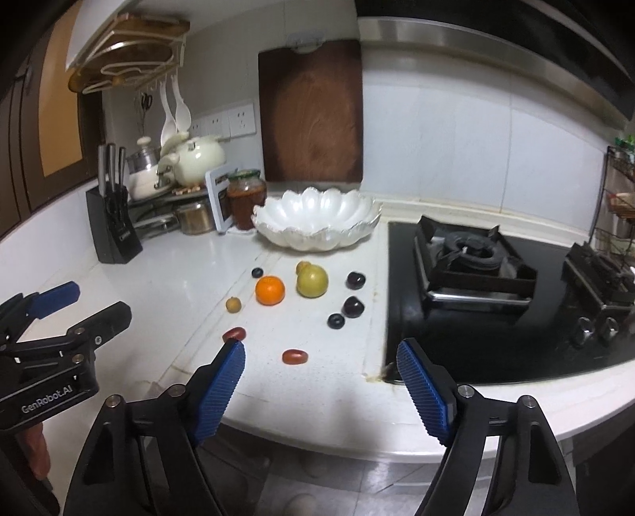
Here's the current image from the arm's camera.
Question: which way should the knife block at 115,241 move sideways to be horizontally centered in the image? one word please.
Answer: right

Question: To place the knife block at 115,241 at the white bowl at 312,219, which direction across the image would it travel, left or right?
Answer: right

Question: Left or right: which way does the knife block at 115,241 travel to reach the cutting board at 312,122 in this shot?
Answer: right

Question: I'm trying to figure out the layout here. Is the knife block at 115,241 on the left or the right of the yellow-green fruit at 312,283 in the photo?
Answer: left

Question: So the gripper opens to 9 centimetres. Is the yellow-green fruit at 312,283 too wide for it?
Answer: no

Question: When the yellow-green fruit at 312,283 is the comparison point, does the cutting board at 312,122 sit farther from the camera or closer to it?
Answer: farther

